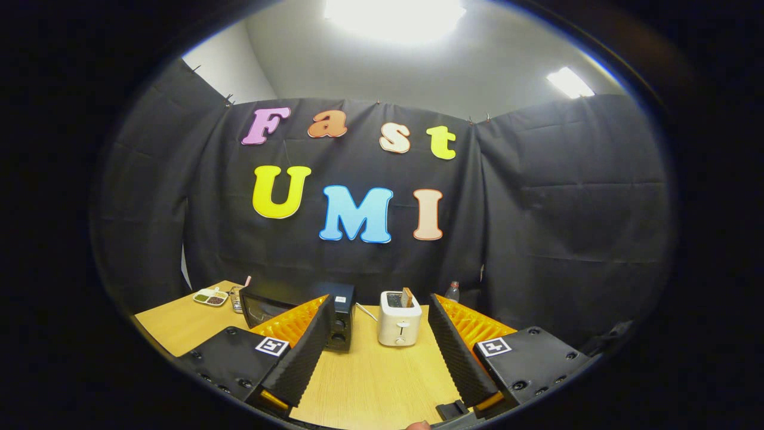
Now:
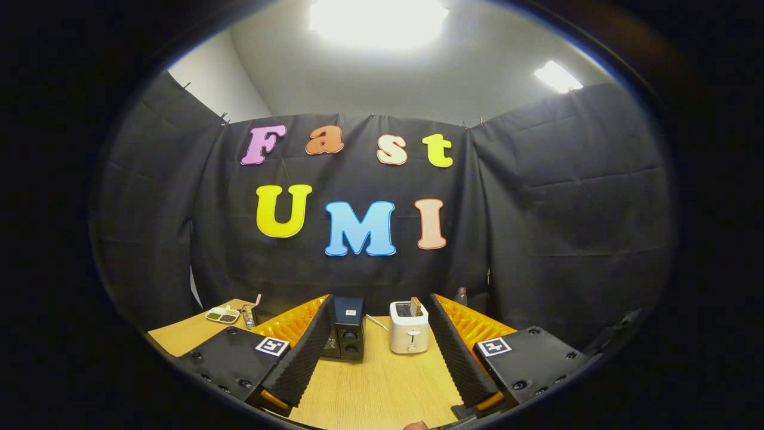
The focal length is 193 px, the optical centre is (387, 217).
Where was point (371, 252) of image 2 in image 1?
[366, 239]
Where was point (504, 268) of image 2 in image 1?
[498, 265]
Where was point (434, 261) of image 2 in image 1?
[429, 253]
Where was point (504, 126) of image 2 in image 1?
[511, 124]
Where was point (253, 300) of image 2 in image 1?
[242, 282]
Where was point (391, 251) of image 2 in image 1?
[386, 239]
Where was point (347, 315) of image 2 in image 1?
[336, 301]
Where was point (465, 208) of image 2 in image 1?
[464, 202]
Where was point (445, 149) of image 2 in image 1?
[449, 142]
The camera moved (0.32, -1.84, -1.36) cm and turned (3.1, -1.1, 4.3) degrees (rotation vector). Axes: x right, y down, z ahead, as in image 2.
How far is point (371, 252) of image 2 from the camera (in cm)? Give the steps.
In image 1: (366, 239)
Lens distortion: small
Without the rotation = (366, 239) rotated by (-3.1, 1.1, -4.3) degrees = (372, 251)
Parallax in x = 372 - 371 = 1 px, too small to triangulate
Depth by eye ≈ 96.0 cm
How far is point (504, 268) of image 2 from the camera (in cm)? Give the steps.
In image 1: (498, 265)
Lens distortion: too large to triangulate
Depth by eye ≈ 78.0 cm
